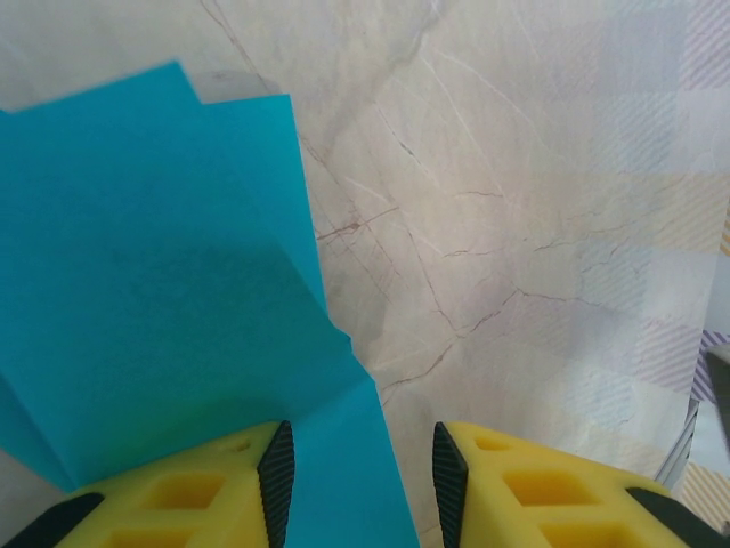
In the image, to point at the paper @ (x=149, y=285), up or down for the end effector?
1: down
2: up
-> 2
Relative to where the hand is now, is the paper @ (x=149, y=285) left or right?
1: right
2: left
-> 2
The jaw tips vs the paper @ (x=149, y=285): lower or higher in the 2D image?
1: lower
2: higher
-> 1
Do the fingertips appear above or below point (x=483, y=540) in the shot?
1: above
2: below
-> 1
